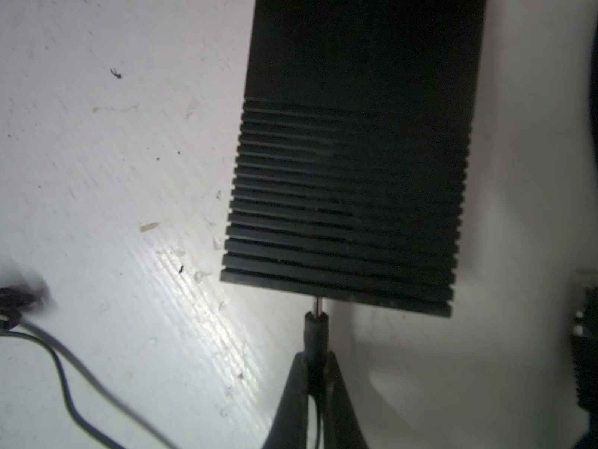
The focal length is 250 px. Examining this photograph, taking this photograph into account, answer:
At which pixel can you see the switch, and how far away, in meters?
(345, 175), 0.072 meters

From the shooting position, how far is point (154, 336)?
108 mm

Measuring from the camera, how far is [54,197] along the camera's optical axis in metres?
0.12

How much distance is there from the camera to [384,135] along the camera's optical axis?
0.07 meters

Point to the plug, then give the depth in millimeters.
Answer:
(315, 330), 86 millimeters

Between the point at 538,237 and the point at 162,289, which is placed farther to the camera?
the point at 162,289

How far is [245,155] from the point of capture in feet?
0.25

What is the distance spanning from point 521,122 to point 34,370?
217mm

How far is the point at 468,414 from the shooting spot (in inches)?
3.54

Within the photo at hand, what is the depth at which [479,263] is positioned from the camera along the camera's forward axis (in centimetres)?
8.9

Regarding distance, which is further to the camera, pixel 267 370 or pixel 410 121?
pixel 267 370

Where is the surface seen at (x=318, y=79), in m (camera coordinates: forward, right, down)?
(0.075, 0.006, -0.040)

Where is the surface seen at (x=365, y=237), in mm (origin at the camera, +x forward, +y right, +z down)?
(70, 19, 3)

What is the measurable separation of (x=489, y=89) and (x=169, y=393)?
16.7 cm

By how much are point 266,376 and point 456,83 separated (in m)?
0.12

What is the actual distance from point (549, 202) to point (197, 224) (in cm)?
13.3

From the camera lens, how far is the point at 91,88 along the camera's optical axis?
112 mm

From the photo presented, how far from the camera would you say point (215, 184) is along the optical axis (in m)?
0.10
